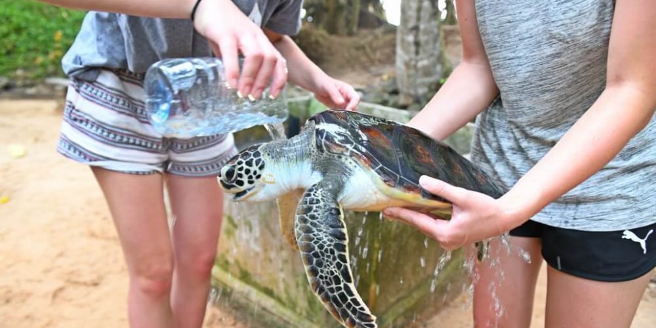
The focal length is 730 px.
Compute the depth of the turtle shell at x=398, y=152 in camera coordinates. [metres] Return JSON.
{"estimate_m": 1.027}
